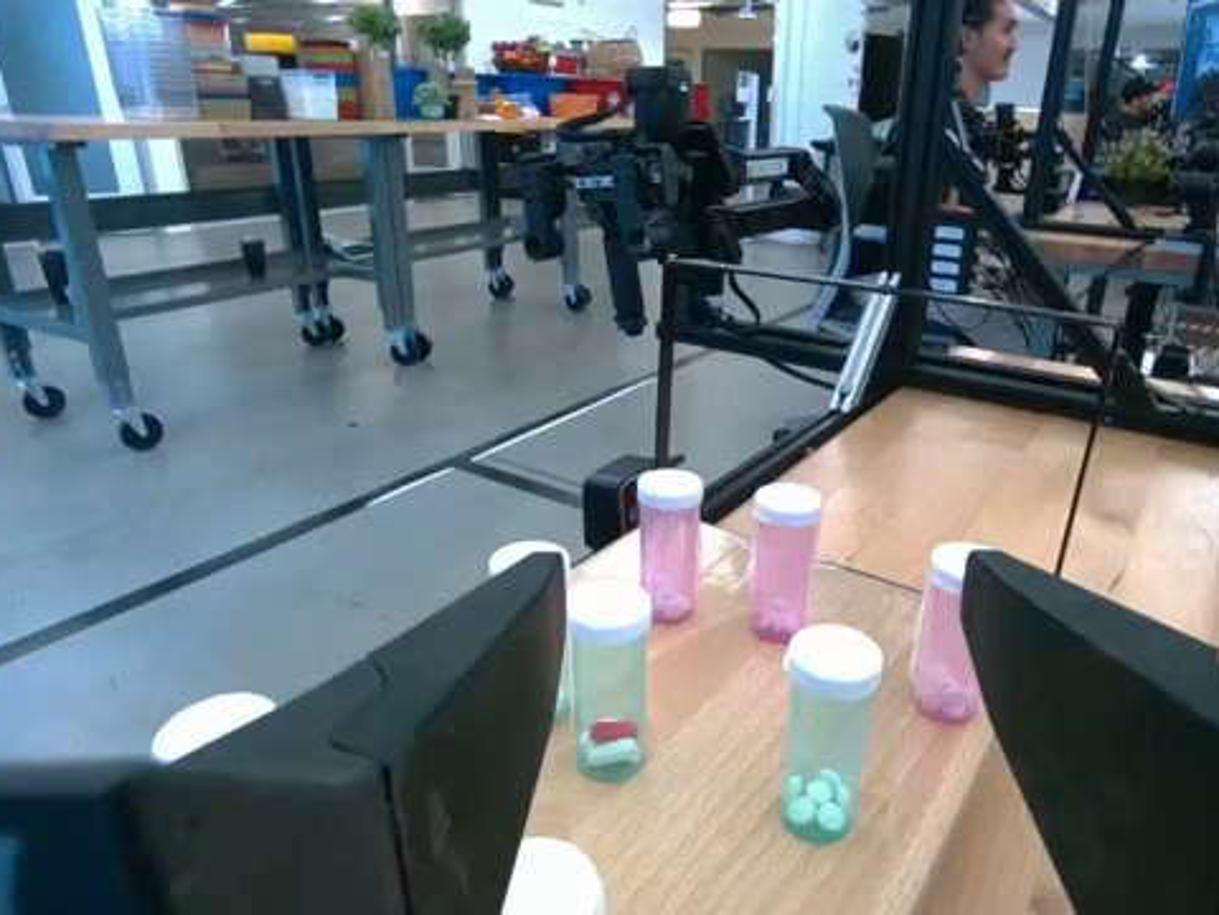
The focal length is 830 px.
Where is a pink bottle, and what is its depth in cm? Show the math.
Position in the image: (780, 560)
Edge pixels: (783, 642), (787, 484)
Apparent size = sqrt((787 - 783)^2 + (642 - 484)^2) = 158 px
Real size: about 6.6 cm
Depth = focal length * real size / apparent size = 830 * 6.6 / 158 = 34.7 cm
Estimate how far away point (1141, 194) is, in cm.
225.5
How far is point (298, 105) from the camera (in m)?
2.670
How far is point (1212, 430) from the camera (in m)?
0.688
